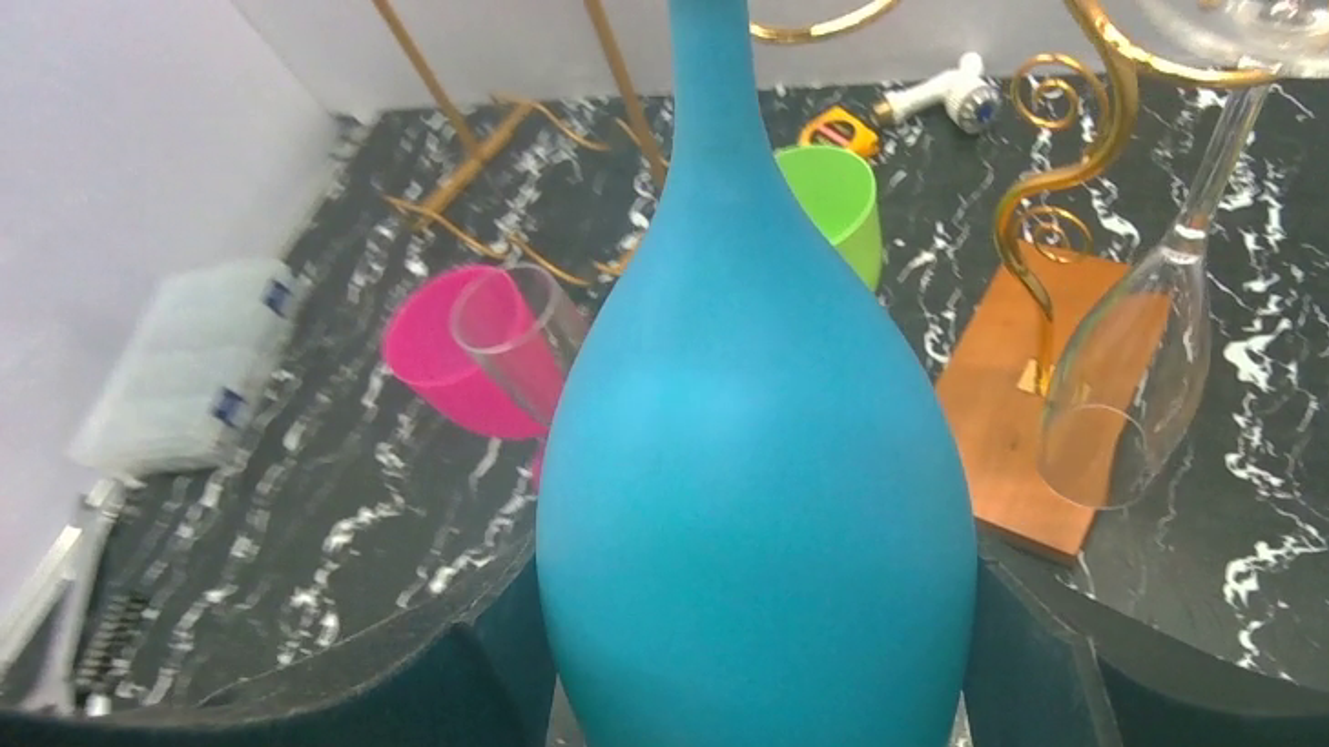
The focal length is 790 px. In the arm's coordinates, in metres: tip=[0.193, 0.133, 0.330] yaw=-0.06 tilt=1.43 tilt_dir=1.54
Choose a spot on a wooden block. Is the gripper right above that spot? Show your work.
Wooden block: at (985, 387)
Going straight down, the gripper lands at: (764, 546)
Gap right in the picture: about 0.073 m
Gap up in the picture: about 0.234 m
Picture right, in the arm's axes = (cos(yaw), sin(yaw)) = (cos(-0.06), sin(-0.06)) = (0.998, -0.060)
Picture up, in the arm's axes = (-sin(yaw), cos(yaw)) = (0.060, 0.998)
Move = gap right * picture right + gap up * picture up = 0.073 * (0.998, -0.060) + 0.234 * (0.060, 0.998) = (0.087, 0.229) m
New position = tip + move = (0.193, 0.133) + (0.087, 0.229) = (0.280, 0.362) m
Length of the move = sqrt(0.087^2 + 0.229^2) = 0.245 m
Lined up (within 0.02 m)? 0.245 >= 0.02, so no
